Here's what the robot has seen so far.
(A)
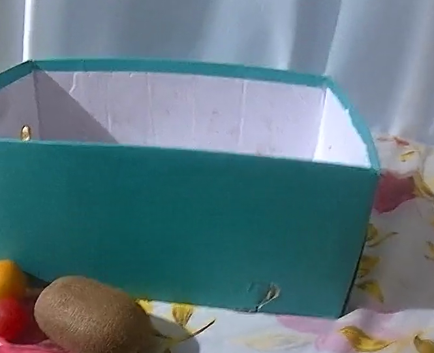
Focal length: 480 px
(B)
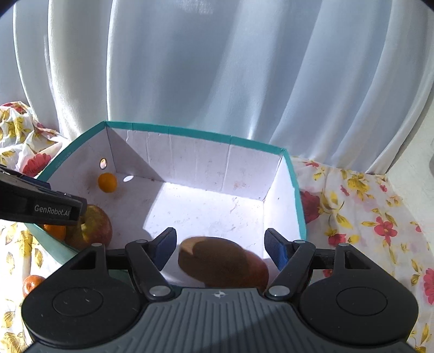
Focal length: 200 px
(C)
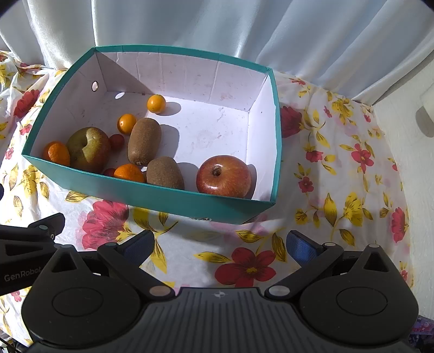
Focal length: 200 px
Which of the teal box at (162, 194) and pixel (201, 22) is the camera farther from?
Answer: pixel (201, 22)
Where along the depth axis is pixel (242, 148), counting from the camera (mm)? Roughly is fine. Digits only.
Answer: 319
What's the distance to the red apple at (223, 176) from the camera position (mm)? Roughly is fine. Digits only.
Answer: 238
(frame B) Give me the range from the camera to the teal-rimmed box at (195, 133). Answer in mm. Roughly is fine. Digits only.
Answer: 275
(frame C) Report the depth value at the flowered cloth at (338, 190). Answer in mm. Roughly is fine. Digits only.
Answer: 326
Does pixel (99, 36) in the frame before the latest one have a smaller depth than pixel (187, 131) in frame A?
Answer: yes
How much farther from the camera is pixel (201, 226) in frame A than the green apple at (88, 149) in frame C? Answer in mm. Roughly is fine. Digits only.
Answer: 58
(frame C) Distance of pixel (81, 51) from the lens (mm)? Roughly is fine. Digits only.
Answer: 289
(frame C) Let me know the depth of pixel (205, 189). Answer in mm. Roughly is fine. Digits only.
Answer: 242
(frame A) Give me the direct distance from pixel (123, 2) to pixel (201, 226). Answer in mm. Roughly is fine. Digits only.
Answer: 339
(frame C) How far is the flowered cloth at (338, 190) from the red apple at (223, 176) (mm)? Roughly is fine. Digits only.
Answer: 233
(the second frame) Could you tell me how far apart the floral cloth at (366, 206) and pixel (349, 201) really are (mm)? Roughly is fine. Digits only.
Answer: 47
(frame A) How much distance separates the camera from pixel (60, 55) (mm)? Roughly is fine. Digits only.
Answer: 522
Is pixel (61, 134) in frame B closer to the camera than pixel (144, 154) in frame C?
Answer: no
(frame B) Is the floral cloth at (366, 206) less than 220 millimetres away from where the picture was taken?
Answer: no
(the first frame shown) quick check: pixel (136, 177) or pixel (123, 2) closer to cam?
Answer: pixel (136, 177)
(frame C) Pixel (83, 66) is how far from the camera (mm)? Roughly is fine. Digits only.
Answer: 219
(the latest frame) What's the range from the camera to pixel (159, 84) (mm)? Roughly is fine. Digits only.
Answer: 303
